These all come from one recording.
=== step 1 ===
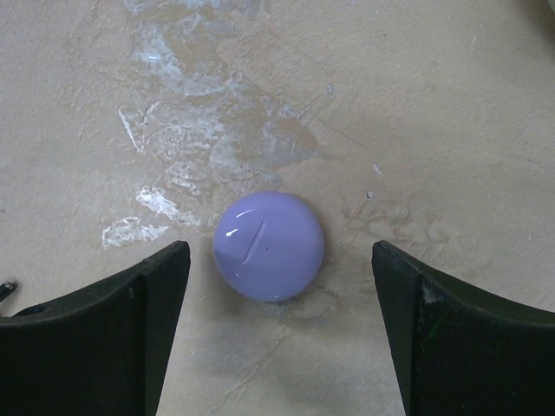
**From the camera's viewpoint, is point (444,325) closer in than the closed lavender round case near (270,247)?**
yep

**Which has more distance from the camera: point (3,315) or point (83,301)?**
point (3,315)

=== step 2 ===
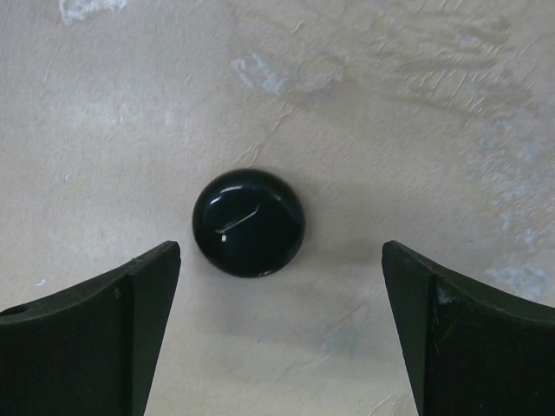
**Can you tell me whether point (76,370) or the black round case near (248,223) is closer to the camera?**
point (76,370)

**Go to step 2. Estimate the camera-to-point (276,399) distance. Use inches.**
7.5 in

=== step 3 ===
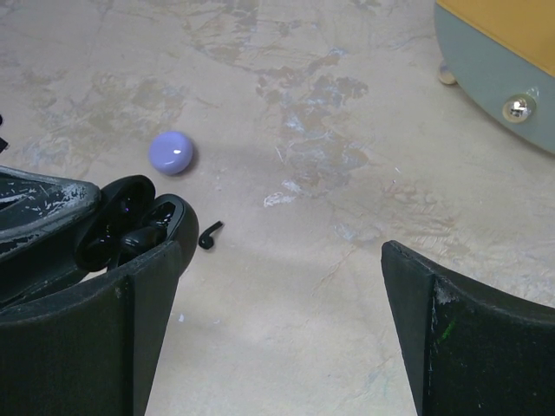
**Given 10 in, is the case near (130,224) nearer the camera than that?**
yep

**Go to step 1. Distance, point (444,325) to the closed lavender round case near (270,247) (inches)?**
3.1 in

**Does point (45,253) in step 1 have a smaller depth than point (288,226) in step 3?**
yep

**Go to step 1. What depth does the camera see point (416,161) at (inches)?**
6.5 in

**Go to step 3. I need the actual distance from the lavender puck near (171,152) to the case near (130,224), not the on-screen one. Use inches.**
9.1 in

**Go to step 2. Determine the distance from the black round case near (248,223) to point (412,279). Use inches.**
2.7 in

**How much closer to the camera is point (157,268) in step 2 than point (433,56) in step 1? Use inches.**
1.6 in

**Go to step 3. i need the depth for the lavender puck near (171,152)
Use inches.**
14.4 in

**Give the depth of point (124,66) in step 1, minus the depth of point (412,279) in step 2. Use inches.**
2.0 in

